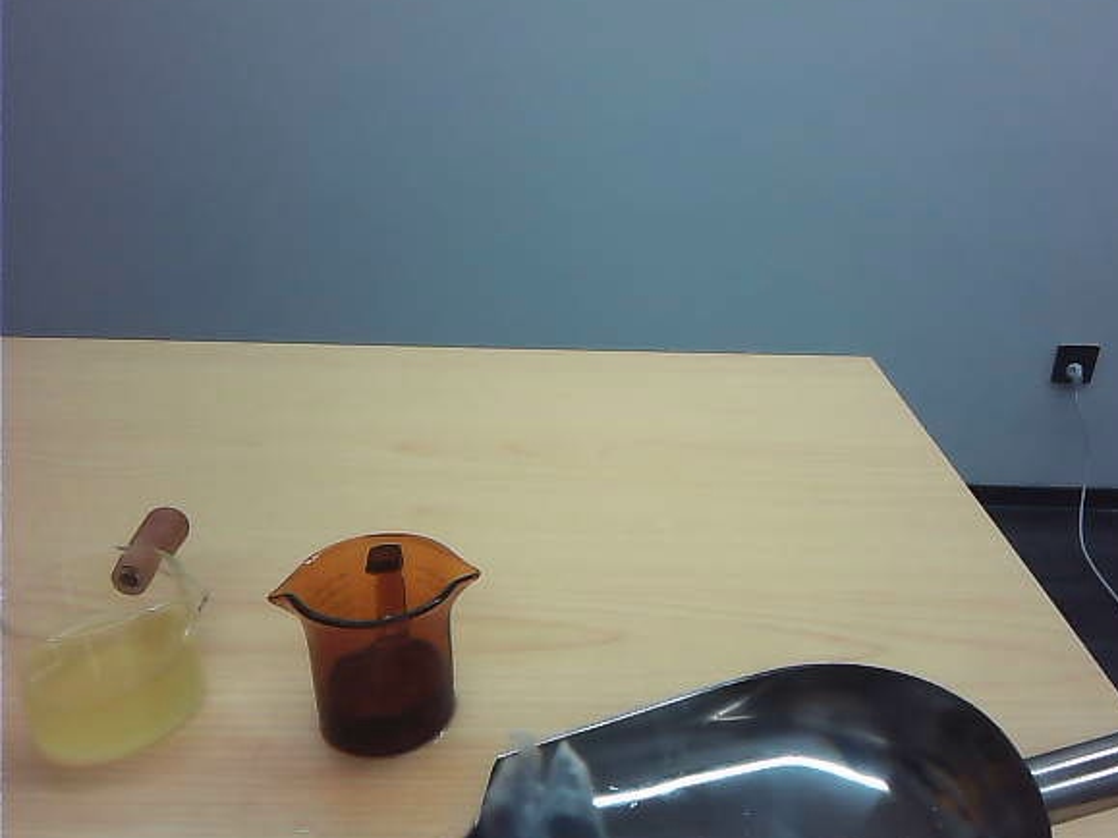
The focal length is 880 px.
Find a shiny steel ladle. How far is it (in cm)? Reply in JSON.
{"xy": [850, 784], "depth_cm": 28.2}
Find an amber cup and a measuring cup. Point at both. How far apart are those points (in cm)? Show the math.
Amber cup: at (381, 640), depth ≈ 29.8 cm
Measuring cup: at (114, 655), depth ≈ 32.0 cm
Offset across the image ≈ 10.3 cm
Depth offset = 32.0 - 29.8 = 2.2 cm
Total distance = √(offset across the image² + depth offset²) = √(10.3² + 2.2²) = 10.5 cm
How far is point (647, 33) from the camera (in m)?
1.602
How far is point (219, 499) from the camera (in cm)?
48.9
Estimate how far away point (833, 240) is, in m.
1.826
